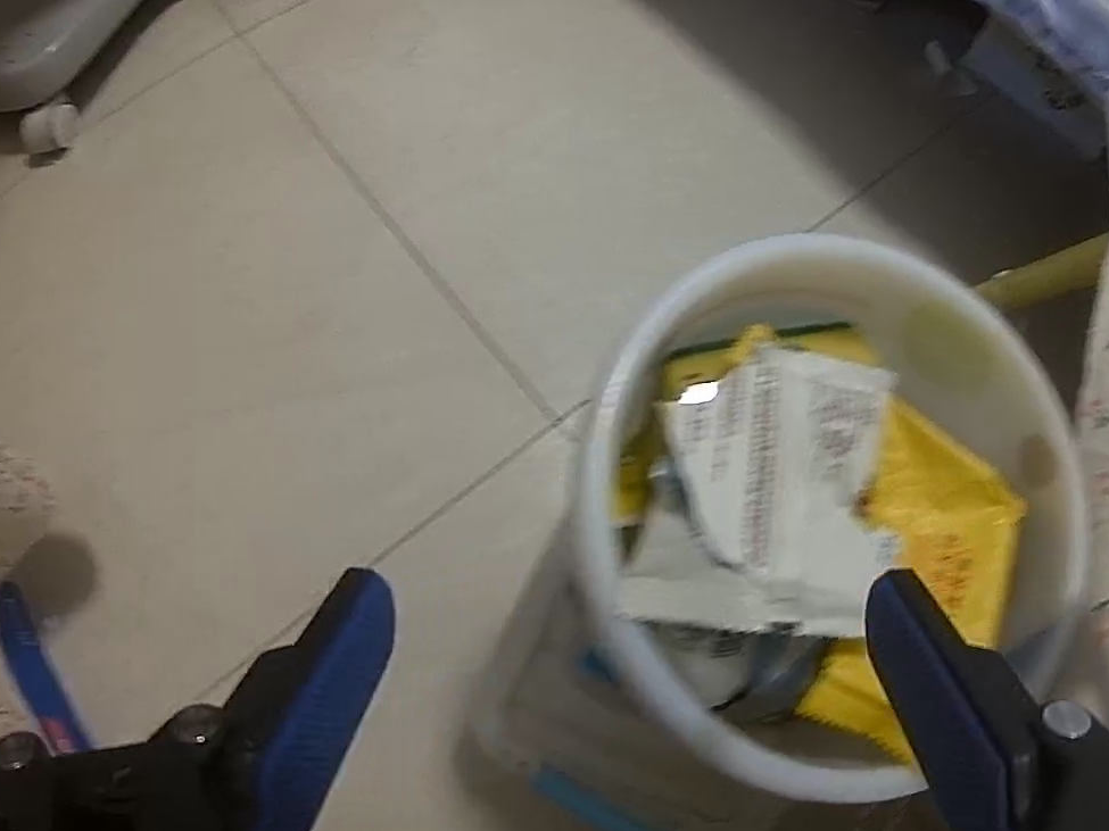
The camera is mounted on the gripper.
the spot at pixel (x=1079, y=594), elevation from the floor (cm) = 30.7
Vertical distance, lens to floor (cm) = 49.4
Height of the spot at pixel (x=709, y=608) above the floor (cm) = 30.4
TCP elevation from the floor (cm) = 36.2
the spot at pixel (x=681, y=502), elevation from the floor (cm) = 30.6
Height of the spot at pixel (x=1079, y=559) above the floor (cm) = 30.7
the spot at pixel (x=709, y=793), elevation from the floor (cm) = 12.5
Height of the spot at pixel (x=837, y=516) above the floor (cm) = 31.0
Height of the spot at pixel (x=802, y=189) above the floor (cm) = 0.0
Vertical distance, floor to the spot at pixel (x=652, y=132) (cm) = 0.0
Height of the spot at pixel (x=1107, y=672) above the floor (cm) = 31.3
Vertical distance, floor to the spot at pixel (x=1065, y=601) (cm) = 30.7
